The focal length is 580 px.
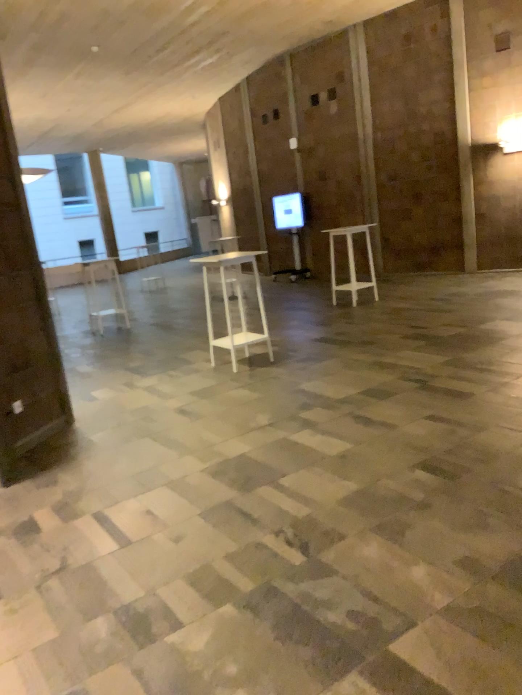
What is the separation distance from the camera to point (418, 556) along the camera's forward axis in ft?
8.18

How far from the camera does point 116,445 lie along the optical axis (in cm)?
432

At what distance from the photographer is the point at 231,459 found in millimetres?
3812

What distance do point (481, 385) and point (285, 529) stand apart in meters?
2.34

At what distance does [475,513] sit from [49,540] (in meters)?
2.17

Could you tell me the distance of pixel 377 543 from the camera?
8.63 feet

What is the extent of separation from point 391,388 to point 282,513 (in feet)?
6.66

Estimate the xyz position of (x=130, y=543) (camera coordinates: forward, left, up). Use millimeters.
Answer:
(2924, 651, -1025)

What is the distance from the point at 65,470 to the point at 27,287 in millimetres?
1569

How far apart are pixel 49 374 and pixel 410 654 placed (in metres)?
3.67

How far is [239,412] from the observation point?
4707 millimetres

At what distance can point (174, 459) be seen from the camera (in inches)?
155

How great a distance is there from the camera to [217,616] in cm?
229

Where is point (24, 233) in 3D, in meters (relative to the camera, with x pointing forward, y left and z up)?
(4.76, 1.93, 0.87)

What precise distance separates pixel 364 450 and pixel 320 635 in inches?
64.2

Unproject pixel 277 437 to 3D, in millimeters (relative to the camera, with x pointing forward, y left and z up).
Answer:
(4082, -123, -685)

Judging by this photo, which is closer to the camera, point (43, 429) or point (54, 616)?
point (54, 616)

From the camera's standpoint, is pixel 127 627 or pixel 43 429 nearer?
pixel 127 627

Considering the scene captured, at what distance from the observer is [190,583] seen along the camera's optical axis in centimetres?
252

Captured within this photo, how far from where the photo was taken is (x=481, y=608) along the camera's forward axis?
2.15 meters
